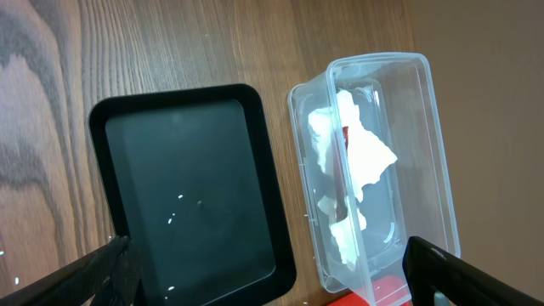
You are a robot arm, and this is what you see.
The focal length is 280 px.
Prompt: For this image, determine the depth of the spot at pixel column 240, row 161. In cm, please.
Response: 37.2 cm.

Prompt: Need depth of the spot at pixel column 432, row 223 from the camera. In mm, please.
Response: Maybe 436 mm.

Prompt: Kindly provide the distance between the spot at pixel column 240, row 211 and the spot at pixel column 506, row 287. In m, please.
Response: 0.326 m

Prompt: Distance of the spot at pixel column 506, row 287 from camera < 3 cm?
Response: no

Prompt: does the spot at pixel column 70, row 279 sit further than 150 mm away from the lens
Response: no

